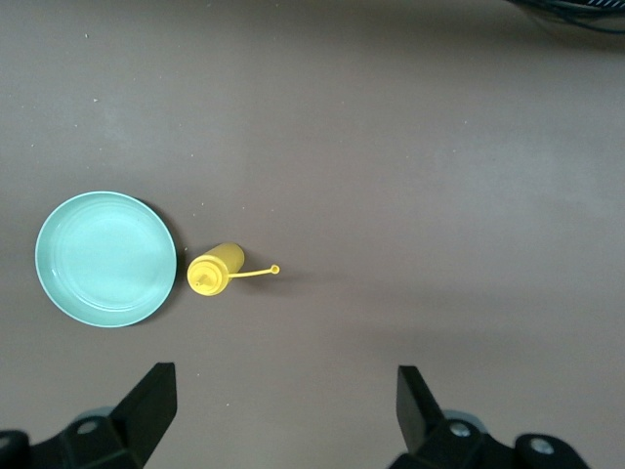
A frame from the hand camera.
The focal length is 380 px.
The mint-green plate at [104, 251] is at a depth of 55 cm.
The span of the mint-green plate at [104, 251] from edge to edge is 20 cm.
